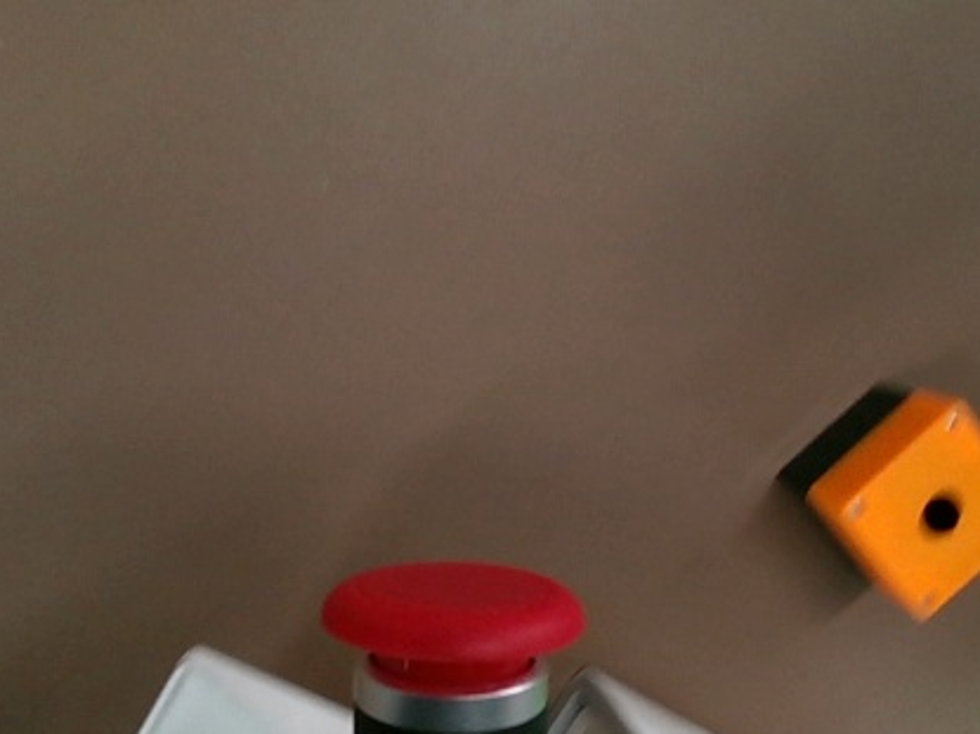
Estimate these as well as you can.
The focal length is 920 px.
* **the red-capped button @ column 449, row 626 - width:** 4 centimetres.
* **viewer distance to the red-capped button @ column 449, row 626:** 13 centimetres.
